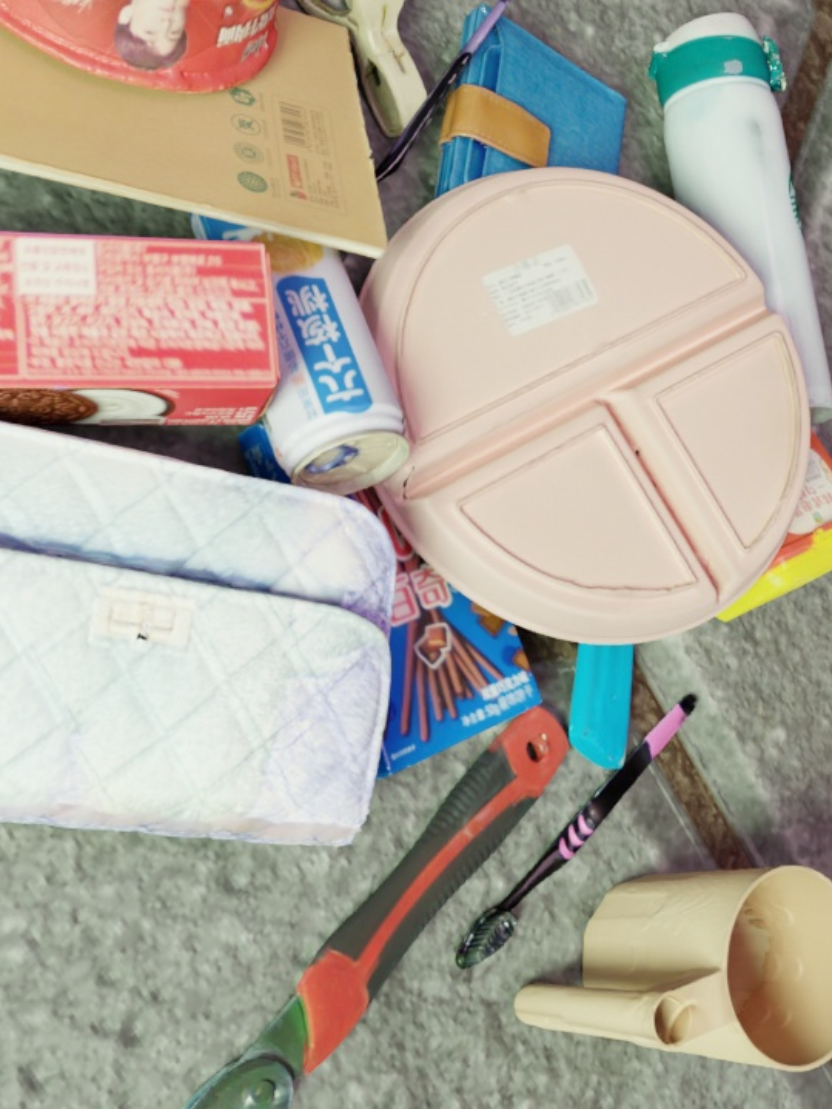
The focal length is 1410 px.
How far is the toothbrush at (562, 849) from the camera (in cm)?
66.1
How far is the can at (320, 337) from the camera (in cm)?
57.3
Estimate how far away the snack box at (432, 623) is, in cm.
61.4
